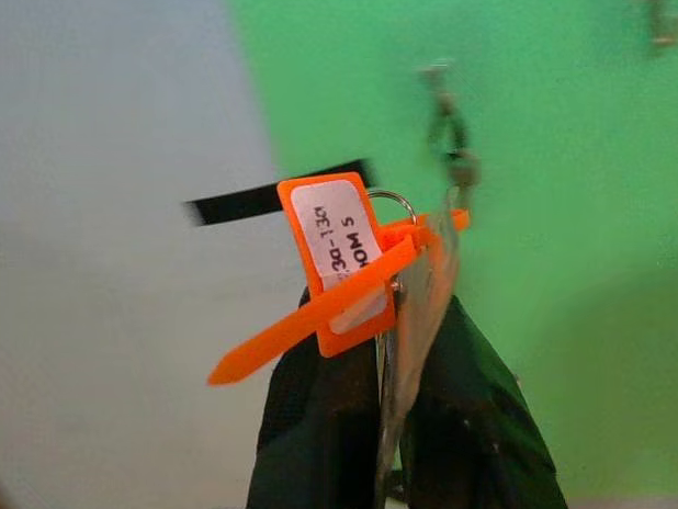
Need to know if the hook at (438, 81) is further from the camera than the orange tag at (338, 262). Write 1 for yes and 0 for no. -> 1
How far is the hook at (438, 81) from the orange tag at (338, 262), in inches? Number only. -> 6.6
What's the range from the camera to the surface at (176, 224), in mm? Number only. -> 274
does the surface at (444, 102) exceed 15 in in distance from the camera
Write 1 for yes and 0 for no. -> 0
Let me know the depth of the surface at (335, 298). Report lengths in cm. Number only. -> 7.4
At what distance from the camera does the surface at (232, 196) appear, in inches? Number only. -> 10.3
